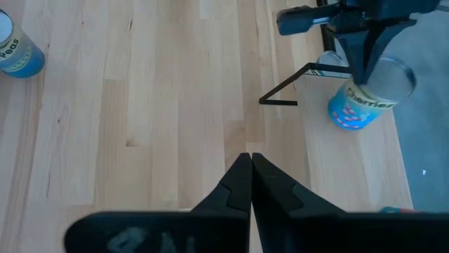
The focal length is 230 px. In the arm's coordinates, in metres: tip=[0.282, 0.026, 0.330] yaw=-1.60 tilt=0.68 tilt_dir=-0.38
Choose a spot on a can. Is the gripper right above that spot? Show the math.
Can: pixel (360, 102)
Going straight down, the gripper lands at: (181, 182)
Error right in the image ~ 0.214 m
Error up in the image ~ 0.100 m
Image right, in the arm's axes = (cos(yaw), sin(yaw)) = (cos(-1.60), sin(-1.60)) = (-0.029, -1.000)
Image up, in the arm's axes = (-sin(yaw), cos(yaw)) = (1.000, -0.029)
Move = error right * image right + error up * image up = 0.214 * (-0.029, -1.000) + 0.100 * (1.000, -0.029) = (0.094, -0.217) m
New position = tip + move = (0.282, 0.026) + (0.094, -0.217) = (0.376, -0.191) m
Length of the move = sqrt(0.094**2 + (-0.217)**2) = 0.236 m
Lined up (within 0.02 m)? 0.236 >= 0.02, so no
